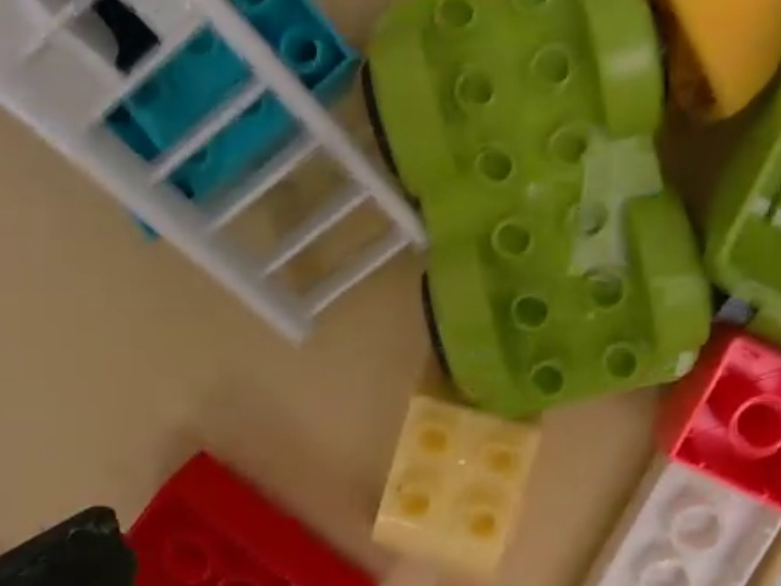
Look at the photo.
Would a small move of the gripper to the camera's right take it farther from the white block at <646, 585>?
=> No
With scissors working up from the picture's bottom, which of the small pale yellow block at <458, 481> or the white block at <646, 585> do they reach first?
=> The white block
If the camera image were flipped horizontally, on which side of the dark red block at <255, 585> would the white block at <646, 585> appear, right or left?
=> Left
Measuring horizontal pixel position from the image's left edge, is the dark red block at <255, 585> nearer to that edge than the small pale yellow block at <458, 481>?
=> Yes
